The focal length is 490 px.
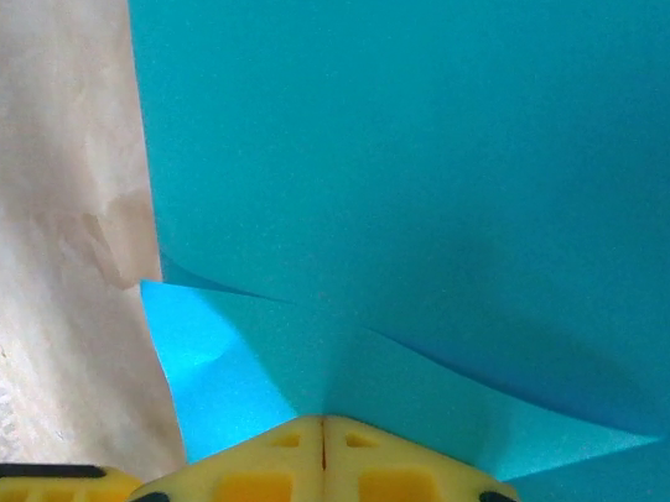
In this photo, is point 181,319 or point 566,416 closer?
point 566,416

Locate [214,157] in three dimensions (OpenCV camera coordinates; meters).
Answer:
(-0.023, -0.018, 0.092)

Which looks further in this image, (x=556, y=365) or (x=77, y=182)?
(x=77, y=182)

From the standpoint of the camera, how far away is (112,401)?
0.518 feet

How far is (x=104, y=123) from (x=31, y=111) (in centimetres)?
4.3

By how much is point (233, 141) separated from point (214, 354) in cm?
4.9

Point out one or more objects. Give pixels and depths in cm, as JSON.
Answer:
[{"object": "paper", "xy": [417, 140], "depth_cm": 6.6}]

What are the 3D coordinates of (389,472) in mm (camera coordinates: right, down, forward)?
(8, 32, 70)

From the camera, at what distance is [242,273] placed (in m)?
0.096

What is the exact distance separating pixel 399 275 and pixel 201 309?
53 mm

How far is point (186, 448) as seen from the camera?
130 millimetres

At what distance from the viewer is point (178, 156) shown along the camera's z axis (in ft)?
0.323

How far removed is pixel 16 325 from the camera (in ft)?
0.666

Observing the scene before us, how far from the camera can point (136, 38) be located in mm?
98

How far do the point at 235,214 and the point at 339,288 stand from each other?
26 millimetres

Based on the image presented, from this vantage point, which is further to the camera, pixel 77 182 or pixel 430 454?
pixel 77 182

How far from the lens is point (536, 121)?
56 mm

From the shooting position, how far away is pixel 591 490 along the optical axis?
63 mm
